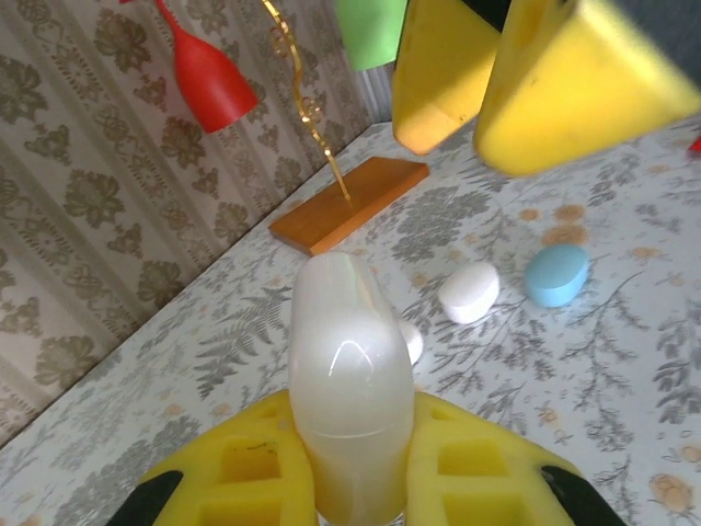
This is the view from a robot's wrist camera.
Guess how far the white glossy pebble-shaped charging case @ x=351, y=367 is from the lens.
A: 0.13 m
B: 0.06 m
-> B
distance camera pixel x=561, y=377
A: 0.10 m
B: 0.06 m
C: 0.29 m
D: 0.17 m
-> C
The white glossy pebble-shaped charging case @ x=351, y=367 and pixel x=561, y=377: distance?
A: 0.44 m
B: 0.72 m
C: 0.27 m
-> C
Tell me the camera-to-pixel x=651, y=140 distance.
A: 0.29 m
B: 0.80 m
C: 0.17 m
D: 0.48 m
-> D
